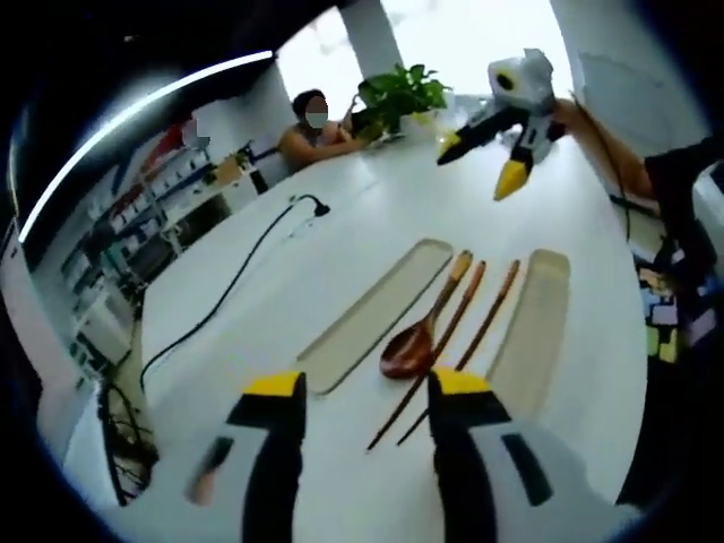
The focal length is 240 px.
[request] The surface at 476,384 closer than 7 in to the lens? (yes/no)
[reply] yes
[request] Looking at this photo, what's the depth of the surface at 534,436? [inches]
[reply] around 4.2 in
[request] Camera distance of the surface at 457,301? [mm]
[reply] around 233 mm
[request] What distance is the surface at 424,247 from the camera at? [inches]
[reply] around 12.6 in
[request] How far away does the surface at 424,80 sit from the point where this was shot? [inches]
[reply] around 28.2 in
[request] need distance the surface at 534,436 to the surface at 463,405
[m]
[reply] around 0.123 m
